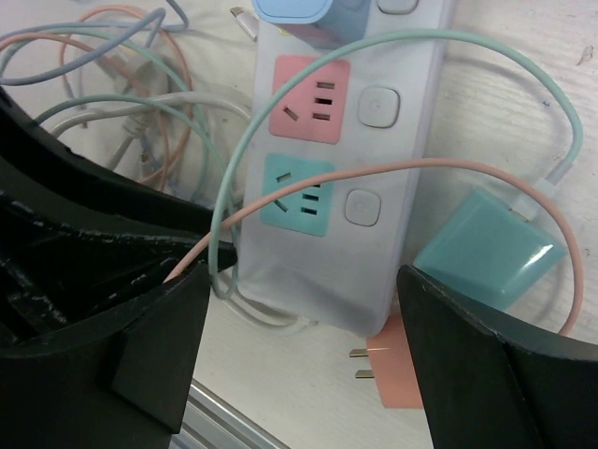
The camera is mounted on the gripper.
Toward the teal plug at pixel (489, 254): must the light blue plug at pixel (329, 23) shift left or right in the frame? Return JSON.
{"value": "right"}

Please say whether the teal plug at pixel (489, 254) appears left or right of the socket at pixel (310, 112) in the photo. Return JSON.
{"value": "right"}

